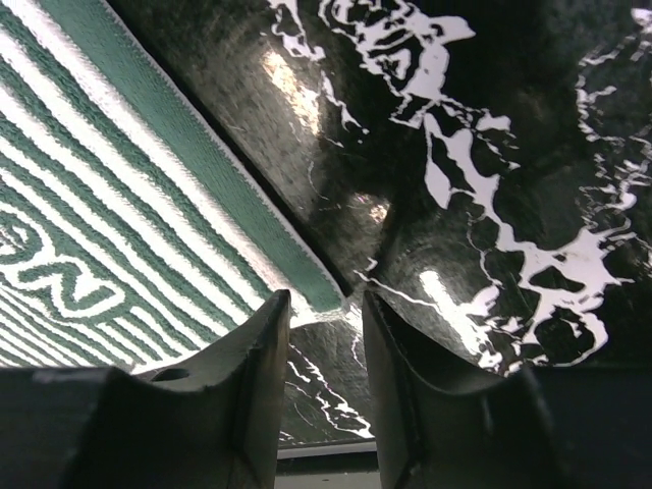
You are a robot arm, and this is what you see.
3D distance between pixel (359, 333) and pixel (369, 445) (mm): 113
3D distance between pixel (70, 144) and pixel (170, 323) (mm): 93
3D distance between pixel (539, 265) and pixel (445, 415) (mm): 99
